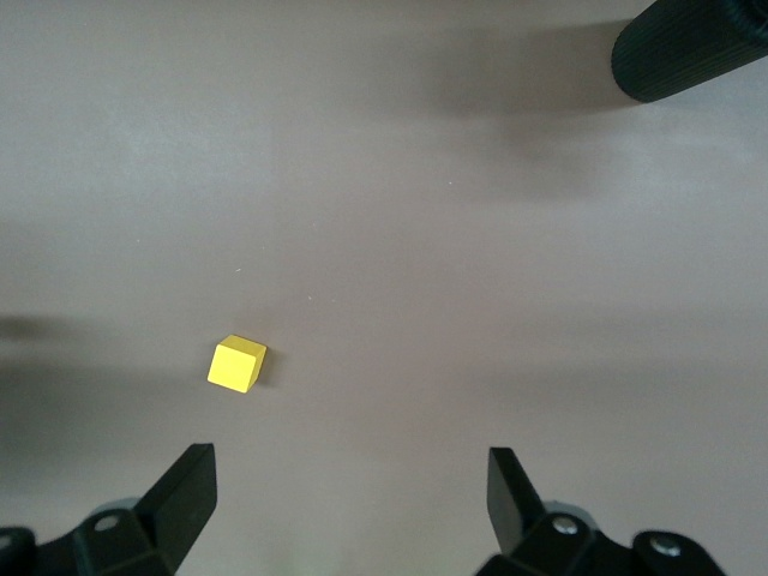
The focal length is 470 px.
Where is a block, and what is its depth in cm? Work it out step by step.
Position in the image: (238, 357)
Opposite edges: (228, 388), (245, 338)
Size in pixels = sqrt((245 - 228)^2 + (388 - 338)^2) = 53 px
Physical size: about 6.5 cm
Depth = focal length * physical size / size in pixels = 470 * 6.5 / 53 = 57.6 cm
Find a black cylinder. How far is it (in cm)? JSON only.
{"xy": [684, 42], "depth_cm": 40.5}
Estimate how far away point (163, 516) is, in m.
0.115
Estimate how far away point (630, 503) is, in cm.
63.3
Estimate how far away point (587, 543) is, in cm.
10.0
